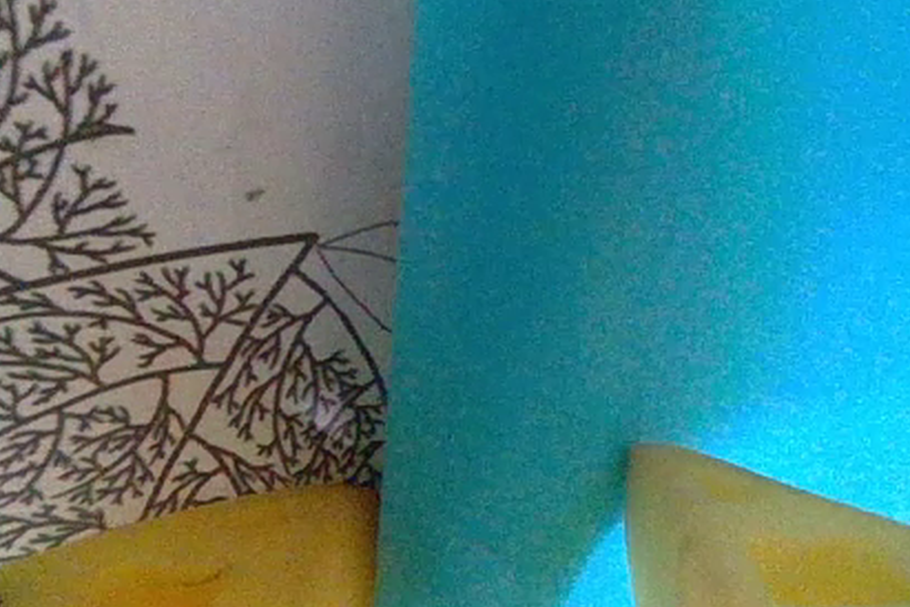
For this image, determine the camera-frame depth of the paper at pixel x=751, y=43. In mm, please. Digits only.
79
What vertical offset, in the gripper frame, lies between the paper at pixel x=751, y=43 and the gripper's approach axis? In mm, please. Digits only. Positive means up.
+48
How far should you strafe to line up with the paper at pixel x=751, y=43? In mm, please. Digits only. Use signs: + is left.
-24
